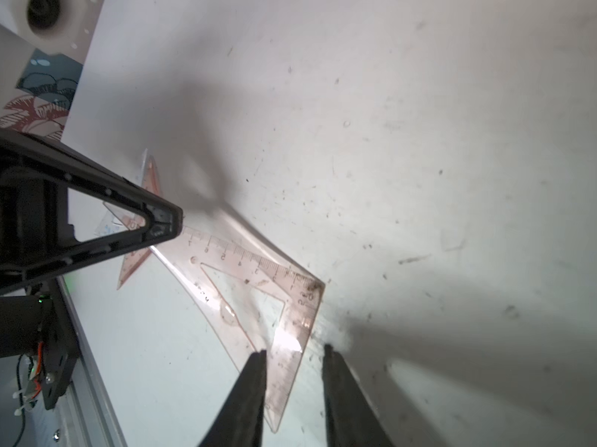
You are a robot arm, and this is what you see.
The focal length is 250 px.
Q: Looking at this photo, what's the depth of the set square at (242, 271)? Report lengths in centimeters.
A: About 14 cm.
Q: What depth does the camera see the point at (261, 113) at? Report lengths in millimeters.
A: About 149 mm.
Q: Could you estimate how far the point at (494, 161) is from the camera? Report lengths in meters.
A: Estimated at 0.09 m.
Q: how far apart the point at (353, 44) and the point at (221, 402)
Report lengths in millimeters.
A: Roughly 188 mm in a straight line.
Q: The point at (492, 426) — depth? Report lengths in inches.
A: I'd estimate 3 in.
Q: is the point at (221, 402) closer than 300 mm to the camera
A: yes
